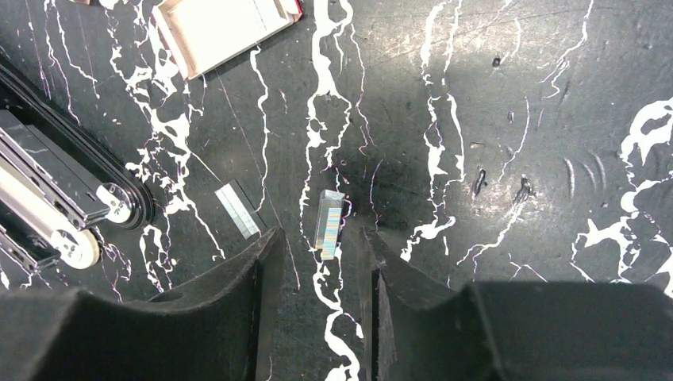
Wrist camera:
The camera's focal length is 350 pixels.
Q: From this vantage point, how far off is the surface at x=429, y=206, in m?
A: 0.186 meters.
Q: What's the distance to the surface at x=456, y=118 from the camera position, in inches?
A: 6.6 inches.
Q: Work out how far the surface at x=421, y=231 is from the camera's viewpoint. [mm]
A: 191 millimeters.
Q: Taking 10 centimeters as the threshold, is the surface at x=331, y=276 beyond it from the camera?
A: Yes.
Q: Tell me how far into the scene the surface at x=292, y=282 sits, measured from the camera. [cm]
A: 22.4 centimeters.
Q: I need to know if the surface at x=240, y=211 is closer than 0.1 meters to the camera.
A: No.
